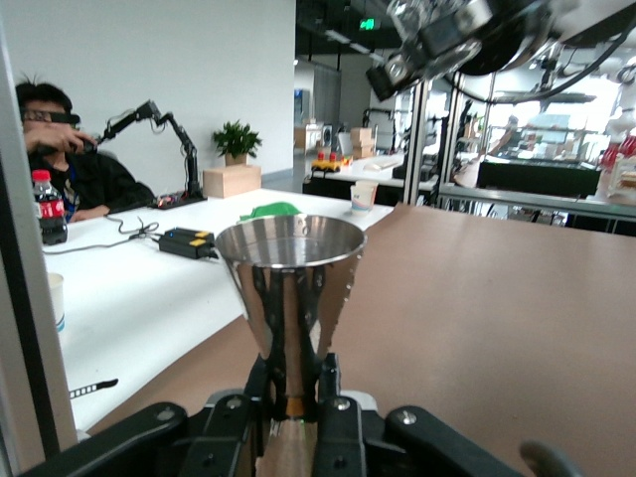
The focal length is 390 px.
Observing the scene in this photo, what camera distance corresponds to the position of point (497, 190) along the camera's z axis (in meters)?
1.742

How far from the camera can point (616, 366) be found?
487mm

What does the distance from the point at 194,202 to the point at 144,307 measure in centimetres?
75.2

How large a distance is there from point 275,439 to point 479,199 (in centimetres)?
179.2

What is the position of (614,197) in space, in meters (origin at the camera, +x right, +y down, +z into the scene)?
(1.296, -0.201, 1.684)

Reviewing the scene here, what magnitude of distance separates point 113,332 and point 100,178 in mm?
1280

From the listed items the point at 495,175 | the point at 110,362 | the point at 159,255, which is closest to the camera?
the point at 110,362

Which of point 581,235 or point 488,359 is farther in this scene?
point 581,235

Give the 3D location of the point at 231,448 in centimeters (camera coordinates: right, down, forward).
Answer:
(-2.1, 4.9, 9.0)

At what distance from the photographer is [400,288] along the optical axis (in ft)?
2.245

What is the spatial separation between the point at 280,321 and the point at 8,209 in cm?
21.2

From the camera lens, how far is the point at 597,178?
1.598 meters

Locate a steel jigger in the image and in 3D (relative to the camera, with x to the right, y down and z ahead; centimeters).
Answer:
(290, 288), at (-0.8, 1.3, 10.7)

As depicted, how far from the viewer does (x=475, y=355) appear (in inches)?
19.57

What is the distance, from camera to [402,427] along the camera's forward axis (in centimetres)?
10.5

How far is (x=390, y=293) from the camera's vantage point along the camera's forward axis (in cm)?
65.9

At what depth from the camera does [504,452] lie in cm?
35.0

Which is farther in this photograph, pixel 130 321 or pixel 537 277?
pixel 537 277
